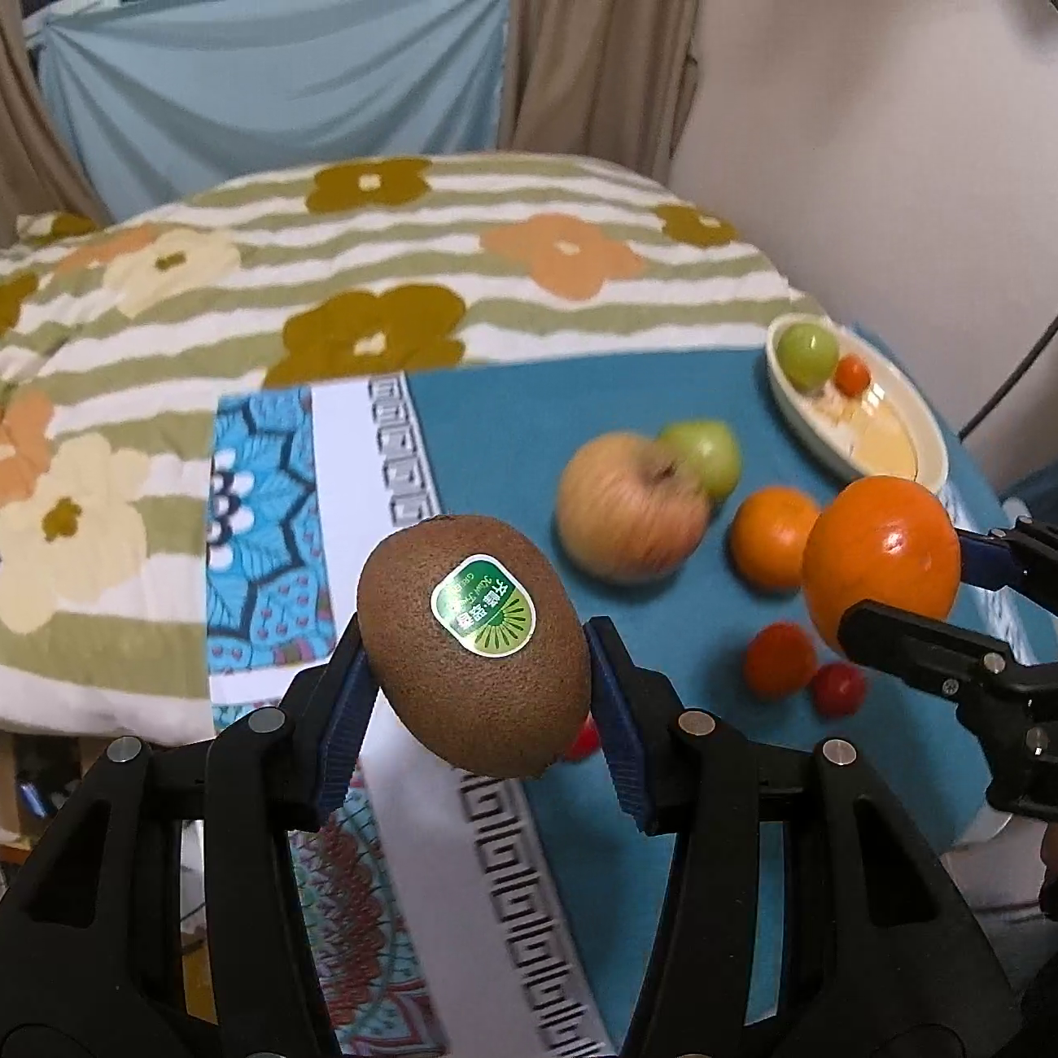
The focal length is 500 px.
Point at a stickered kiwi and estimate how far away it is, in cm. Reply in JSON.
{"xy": [475, 643], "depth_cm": 9.3}
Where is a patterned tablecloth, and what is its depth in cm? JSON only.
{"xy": [487, 424], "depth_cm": 30.4}
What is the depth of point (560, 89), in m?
1.005
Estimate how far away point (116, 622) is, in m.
0.376
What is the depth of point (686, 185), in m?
1.181
